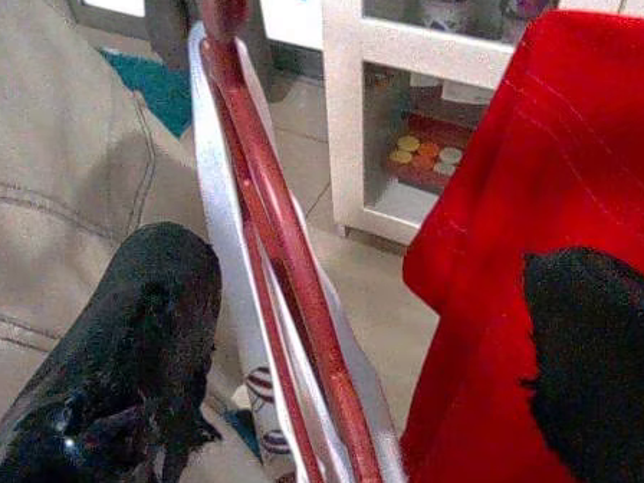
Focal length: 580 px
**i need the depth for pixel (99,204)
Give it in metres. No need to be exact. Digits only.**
0.27

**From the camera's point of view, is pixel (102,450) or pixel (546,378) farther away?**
pixel (546,378)

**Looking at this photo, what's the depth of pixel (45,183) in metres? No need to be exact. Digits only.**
0.24

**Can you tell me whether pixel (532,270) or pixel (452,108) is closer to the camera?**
pixel (532,270)

